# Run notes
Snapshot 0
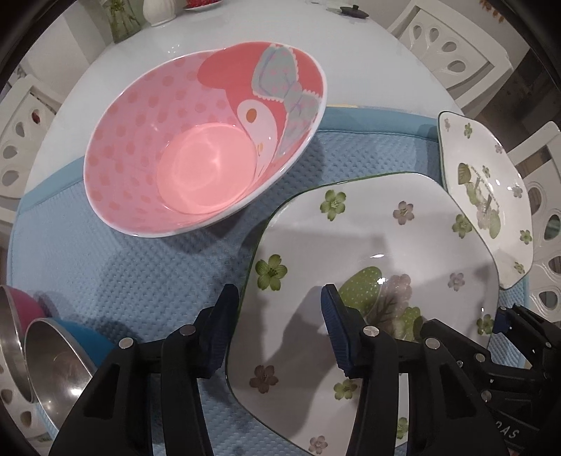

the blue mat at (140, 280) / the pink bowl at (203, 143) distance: 10 centimeters
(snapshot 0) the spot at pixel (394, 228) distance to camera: 11 centimeters
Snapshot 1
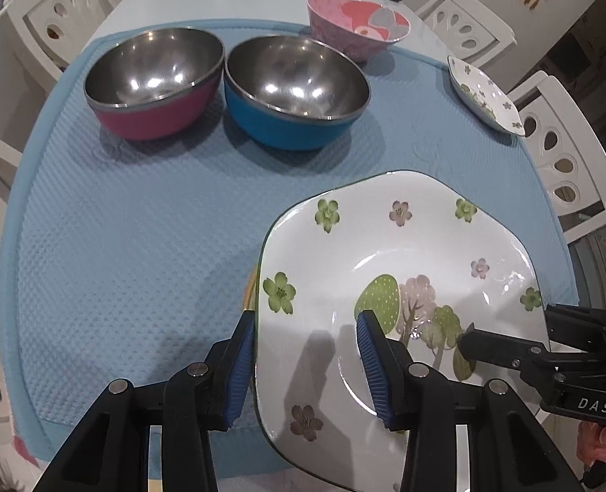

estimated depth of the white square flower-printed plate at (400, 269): 16 centimeters
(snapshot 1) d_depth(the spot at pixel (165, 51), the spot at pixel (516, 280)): 3 centimeters
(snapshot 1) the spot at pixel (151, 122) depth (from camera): 15 centimeters
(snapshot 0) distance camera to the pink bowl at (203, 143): 14 centimeters
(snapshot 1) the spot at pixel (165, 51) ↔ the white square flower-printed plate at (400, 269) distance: 26 centimeters
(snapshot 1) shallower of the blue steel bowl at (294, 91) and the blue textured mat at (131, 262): The blue textured mat
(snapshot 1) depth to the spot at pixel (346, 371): 13 centimeters
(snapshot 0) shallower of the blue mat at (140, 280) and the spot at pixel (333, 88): The blue mat at (140, 280)
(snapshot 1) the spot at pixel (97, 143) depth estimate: 18 centimeters
